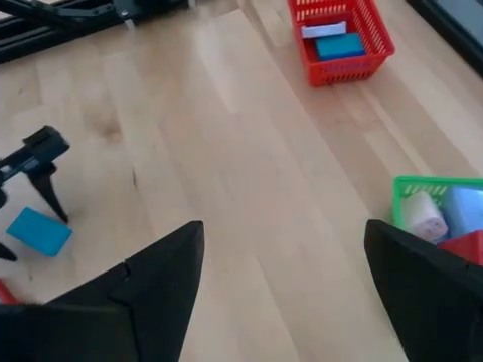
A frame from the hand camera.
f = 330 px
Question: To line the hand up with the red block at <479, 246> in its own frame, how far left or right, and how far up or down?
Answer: 17.0 cm right, 9.0 cm down

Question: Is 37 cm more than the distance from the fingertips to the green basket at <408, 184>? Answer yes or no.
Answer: Yes

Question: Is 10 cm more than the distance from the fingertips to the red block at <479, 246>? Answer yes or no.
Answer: No

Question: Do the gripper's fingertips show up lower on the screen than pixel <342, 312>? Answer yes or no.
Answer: No

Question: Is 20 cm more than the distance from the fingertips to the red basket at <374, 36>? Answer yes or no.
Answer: No

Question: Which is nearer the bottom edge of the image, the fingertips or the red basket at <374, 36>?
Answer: The fingertips

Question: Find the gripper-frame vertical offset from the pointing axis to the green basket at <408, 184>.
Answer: 6.7 cm down

